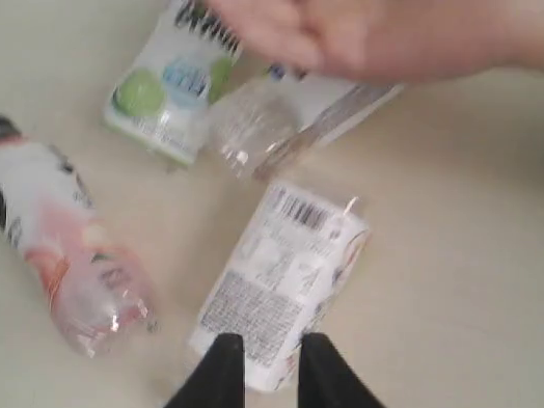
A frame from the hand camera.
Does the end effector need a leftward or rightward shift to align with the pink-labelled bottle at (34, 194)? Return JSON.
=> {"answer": "left"}
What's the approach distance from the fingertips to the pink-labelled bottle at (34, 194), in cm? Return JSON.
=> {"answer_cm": 23.5}
